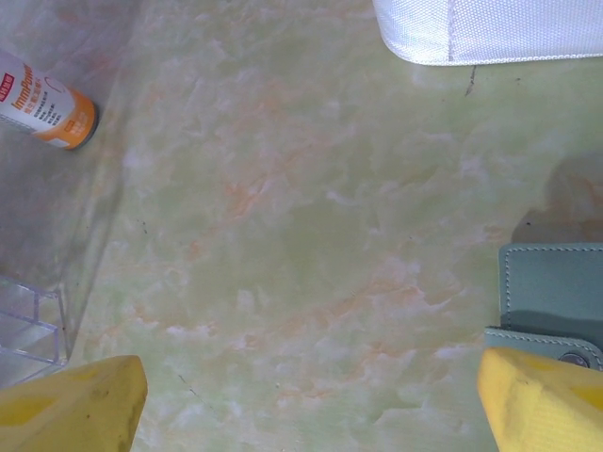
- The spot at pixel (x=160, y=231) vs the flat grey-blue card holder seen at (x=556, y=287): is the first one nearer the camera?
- no
